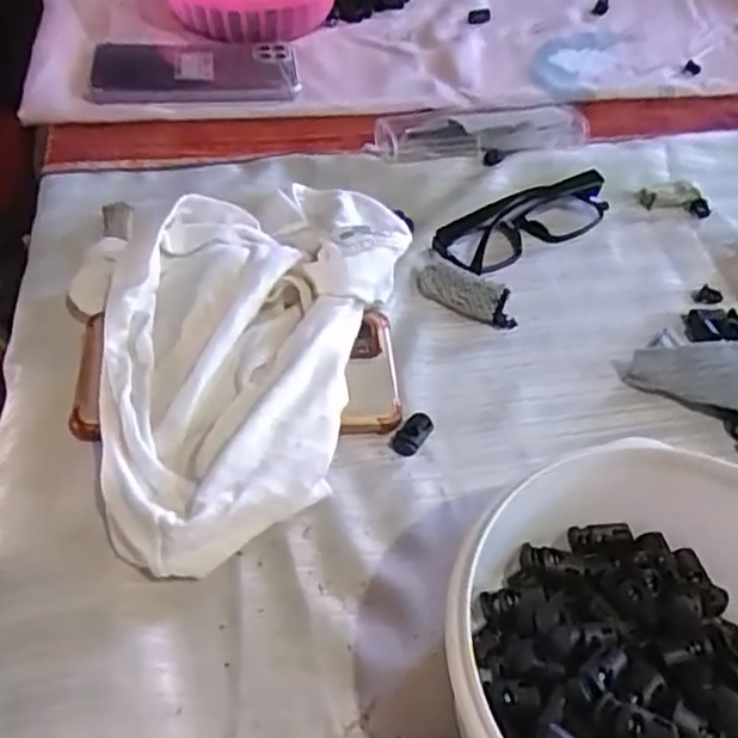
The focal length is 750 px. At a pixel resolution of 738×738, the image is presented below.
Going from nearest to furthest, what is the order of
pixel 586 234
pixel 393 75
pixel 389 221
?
pixel 389 221 < pixel 586 234 < pixel 393 75

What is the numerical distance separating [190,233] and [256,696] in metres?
0.27

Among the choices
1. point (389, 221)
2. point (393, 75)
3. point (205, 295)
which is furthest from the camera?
point (393, 75)

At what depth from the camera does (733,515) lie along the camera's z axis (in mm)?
306

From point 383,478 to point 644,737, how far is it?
0.17m

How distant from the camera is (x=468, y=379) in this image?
426 millimetres

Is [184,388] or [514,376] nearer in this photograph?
[184,388]

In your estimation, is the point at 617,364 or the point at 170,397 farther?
the point at 617,364

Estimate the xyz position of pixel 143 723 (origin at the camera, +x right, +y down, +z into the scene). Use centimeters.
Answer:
(-8.8, 13.9, 29.4)

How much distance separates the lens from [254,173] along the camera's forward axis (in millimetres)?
560

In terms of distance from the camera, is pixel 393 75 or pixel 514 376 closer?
pixel 514 376

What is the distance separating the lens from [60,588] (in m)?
0.33

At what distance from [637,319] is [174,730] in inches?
13.60

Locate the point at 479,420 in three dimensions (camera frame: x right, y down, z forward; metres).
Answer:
(0.060, 0.028, 0.408)

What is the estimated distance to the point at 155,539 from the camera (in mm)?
321

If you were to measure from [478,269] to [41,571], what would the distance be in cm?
29.6

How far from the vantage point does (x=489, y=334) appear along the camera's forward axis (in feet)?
1.48

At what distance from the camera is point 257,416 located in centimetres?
35.0

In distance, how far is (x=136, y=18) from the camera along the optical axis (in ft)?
2.34

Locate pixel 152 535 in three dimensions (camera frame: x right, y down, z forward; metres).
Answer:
(-0.093, 0.071, 0.321)

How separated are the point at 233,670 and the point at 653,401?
0.864ft

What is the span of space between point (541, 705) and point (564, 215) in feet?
1.14

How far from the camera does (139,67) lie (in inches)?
26.79
